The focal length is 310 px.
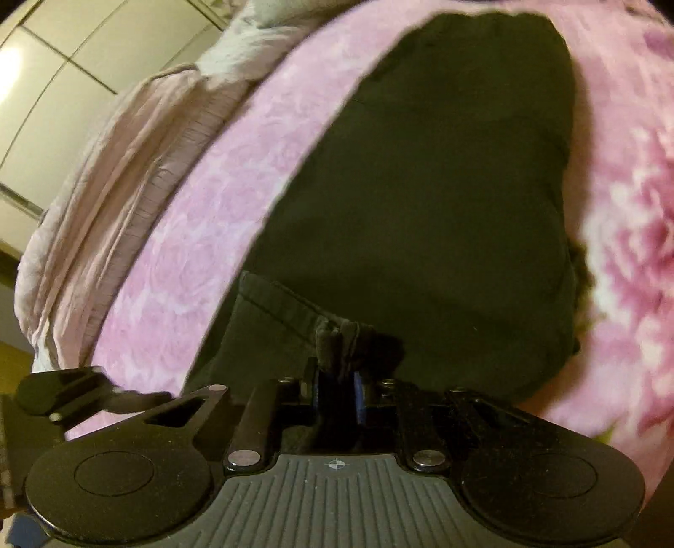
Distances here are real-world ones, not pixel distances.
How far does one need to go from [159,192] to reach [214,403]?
61.1 centimetres

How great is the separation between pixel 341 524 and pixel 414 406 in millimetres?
44

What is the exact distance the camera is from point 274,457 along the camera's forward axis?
6.3 centimetres

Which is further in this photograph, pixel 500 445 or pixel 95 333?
pixel 95 333

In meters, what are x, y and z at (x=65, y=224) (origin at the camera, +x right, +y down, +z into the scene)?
(-0.520, -0.148, 0.462)

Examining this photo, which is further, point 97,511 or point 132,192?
point 132,192

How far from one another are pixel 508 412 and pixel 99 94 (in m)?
2.19

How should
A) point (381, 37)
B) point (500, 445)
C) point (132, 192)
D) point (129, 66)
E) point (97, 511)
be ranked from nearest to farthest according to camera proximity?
point (97, 511)
point (500, 445)
point (381, 37)
point (132, 192)
point (129, 66)

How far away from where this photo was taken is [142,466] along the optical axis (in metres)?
0.05

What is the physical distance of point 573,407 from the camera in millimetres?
121

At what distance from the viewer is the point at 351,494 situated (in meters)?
0.05

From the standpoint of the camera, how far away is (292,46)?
564 millimetres

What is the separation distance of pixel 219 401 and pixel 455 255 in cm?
12.6

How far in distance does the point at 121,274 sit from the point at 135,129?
0.978ft

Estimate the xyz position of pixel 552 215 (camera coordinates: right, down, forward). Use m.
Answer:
(0.124, -0.046, 0.139)

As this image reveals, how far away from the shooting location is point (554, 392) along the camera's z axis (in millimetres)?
130

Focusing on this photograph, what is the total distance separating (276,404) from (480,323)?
9.7 cm

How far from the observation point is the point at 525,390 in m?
0.11

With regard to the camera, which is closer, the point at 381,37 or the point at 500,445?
the point at 500,445

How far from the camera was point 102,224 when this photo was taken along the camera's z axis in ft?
1.68

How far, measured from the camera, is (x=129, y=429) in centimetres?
6.2

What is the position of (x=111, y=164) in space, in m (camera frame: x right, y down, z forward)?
(-0.412, -0.259, 0.469)

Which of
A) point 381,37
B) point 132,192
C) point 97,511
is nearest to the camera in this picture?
point 97,511
